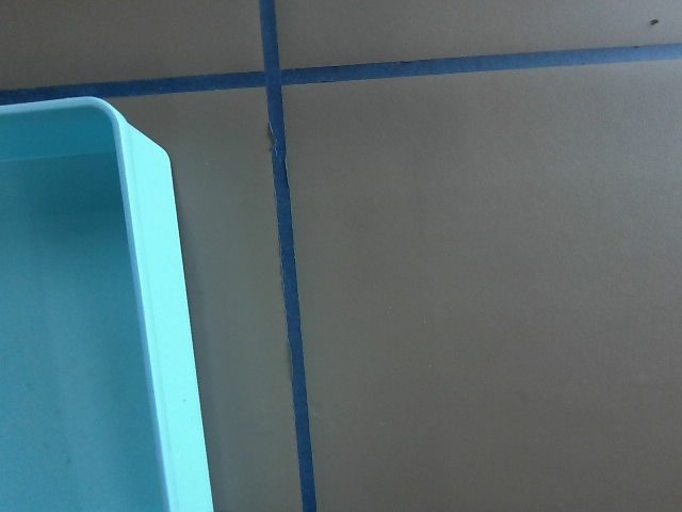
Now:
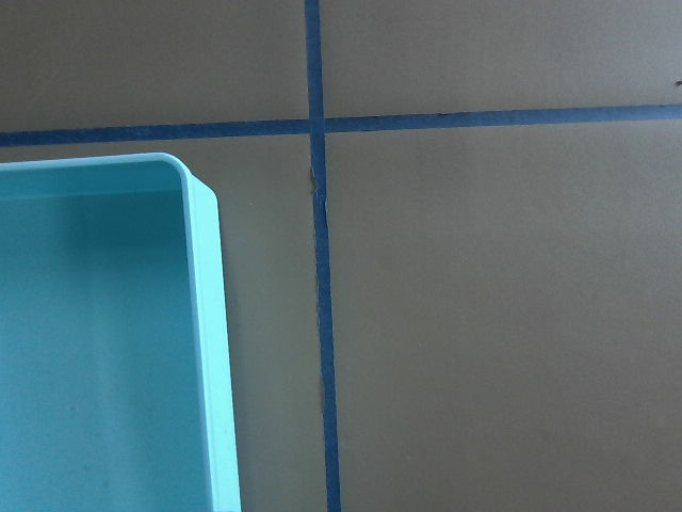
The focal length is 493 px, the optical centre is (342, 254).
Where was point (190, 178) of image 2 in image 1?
[124, 126]
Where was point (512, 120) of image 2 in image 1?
[479, 66]
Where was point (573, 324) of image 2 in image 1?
[549, 280]
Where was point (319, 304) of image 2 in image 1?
[282, 267]
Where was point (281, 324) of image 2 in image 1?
[244, 290]
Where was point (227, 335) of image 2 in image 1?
[188, 303]
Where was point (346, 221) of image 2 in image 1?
[308, 179]
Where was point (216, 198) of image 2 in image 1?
[169, 158]
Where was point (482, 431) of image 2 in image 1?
[457, 394]
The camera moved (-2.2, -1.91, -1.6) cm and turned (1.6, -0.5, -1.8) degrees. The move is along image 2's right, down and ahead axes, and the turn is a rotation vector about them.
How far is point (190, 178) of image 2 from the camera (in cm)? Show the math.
Match in image 1: (124, 126)
Lens distortion: small
Corrected for the turn = (124, 126) rotated by (-1.6, 0.5, 1.8) degrees = (134, 134)
Disparity in x = 134 - 190 = -56 px
Pixels from centre = 134 - 342 = -208 px
Depth = (focal length * move right - pixels from centre * move ahead) / disparity = (493 * (-2.2) - (-208) * (-1.6)) / (-56) = (-1084.6 - 332.8) / (-56) = -1417.4 / (-56) = 25.3 cm
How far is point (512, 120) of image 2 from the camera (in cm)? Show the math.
Match in image 1: (479, 66)
Lens distortion: small
Corrected for the turn = (479, 66) rotated by (-1.6, 0.5, 1.8) degrees = (488, 86)
Disparity in y = 86 - 120 = -34 px
Pixels from centre = 86 - 254 = -168 px
Depth = (focal length * move down - pixels from centre * move ahead) / disparity = (493 * (-1.91) - (-168) * (-1.6)) / (-34) = (-941.63 - 268.8) / (-34) = -1210.43 / (-34) = 35.6 cm
